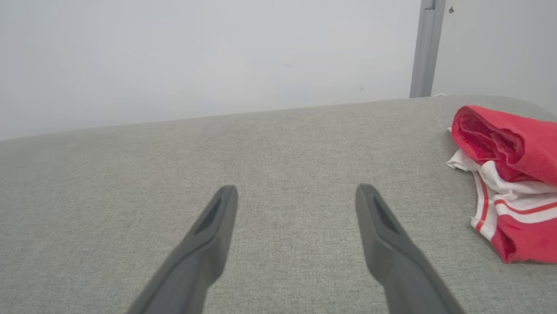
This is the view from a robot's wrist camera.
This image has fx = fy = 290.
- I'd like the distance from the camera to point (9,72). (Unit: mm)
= 625
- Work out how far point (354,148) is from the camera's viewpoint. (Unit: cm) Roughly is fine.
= 34
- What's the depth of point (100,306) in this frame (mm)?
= 225
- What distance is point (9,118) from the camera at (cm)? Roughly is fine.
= 69
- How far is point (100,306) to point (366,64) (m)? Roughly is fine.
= 0.59
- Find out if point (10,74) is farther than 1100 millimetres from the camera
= No
